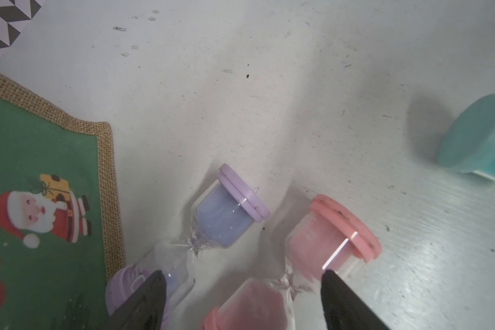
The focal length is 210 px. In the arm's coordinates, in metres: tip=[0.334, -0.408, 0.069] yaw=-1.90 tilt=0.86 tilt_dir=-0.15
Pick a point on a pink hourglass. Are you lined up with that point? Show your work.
Pink hourglass: pixel (323, 241)
Going straight down, the gripper lands at: (245, 260)
Offset right in the image ≈ 0.048 m
Offset up in the image ≈ 0.011 m
Image right, in the arm's axes = (cos(yaw), sin(yaw)) = (cos(-1.90), sin(-1.90)) = (-0.323, -0.946)
Image up, in the arm's axes = (-sin(yaw), cos(yaw)) = (0.946, -0.323)
Move = offset right × image right + offset up × image up = 0.048 × (-0.323, -0.946) + 0.011 × (0.946, -0.323) = (-0.005, -0.049) m
New position = tip + move = (0.334, -0.408) + (-0.005, -0.049) = (0.329, -0.457) m
Length of the move = √((-0.005)² + (-0.049)²) = 0.049 m
Lined up (within 0.02 m)? 0.049 ≥ 0.02, so no
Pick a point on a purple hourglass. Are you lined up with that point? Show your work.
Purple hourglass: pixel (225, 213)
Going straight down, the gripper lands at: (245, 260)
Offset right in the image ≈ -0.007 m
Offset up in the image ≈ 0.026 m
Image right, in the arm's axes = (cos(yaw), sin(yaw)) = (cos(-1.90), sin(-1.90)) = (-0.323, -0.946)
Image up, in the arm's axes = (-sin(yaw), cos(yaw)) = (0.946, -0.323)
Move = offset right × image right + offset up × image up = -0.007 × (-0.323, -0.946) + 0.026 × (0.946, -0.323) = (0.027, -0.002) m
New position = tip + move = (0.334, -0.408) + (0.027, -0.002) = (0.361, -0.410) m
Length of the move = √(0.027² + (-0.002)²) = 0.027 m
Lined up (within 0.02 m)? 0.027 ≥ 0.02, so no
